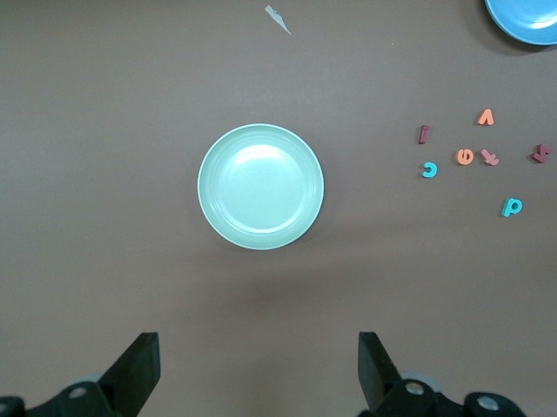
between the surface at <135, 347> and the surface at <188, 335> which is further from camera the surface at <188, 335>
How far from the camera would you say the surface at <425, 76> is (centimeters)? around 52.6 cm
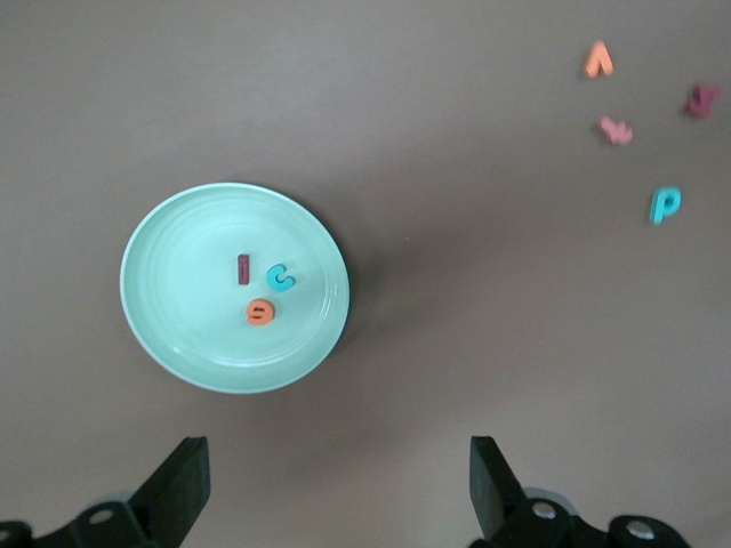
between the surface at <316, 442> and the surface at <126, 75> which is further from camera the surface at <316, 442>
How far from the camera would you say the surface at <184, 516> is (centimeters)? around 13.0 cm
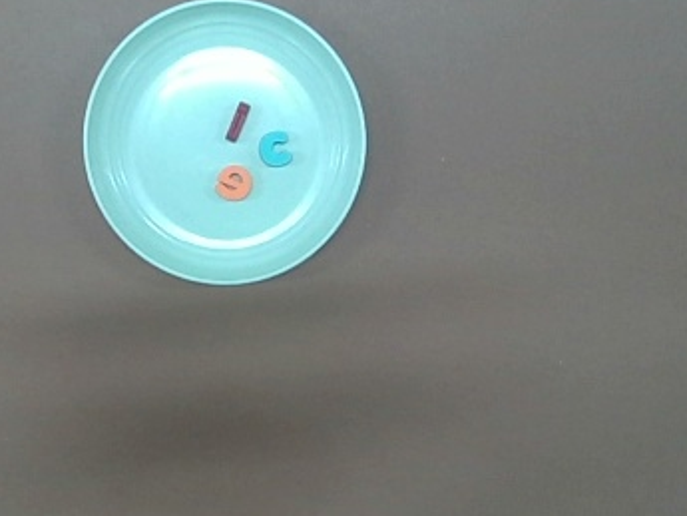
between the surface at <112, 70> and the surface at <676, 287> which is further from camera the surface at <676, 287>
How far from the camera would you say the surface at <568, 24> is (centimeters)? around 58.1 cm
